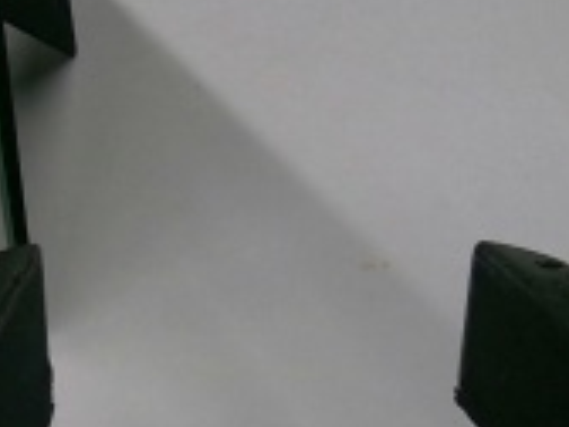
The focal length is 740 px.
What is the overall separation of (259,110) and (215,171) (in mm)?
30

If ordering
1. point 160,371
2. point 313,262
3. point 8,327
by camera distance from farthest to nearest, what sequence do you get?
1. point 313,262
2. point 160,371
3. point 8,327

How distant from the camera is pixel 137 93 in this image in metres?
0.262

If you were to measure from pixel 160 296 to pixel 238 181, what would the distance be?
1.89 inches

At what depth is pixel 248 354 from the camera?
207 mm

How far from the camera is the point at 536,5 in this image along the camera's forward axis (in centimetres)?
29.0

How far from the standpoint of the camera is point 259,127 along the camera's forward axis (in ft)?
0.834

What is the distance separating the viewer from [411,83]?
267mm

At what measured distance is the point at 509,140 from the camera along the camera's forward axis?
0.830ft

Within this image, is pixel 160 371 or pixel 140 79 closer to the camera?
pixel 160 371

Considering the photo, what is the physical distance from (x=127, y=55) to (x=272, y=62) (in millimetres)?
54

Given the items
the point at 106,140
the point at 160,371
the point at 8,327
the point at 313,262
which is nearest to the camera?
the point at 8,327

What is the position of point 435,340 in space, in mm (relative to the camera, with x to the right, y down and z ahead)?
(42, 36, 212)

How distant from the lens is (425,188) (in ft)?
0.793

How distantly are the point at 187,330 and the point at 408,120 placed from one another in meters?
0.106

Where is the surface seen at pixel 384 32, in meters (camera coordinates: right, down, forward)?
(0.036, -0.067, 0.281)

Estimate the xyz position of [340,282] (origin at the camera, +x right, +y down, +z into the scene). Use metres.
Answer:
(0.016, 0.021, 0.221)

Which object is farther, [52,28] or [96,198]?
[52,28]

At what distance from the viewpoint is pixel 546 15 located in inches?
11.30

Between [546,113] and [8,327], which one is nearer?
[8,327]

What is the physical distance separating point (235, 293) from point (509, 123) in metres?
0.111

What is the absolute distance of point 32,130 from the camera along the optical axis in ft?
0.824

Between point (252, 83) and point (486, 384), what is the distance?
0.185 metres
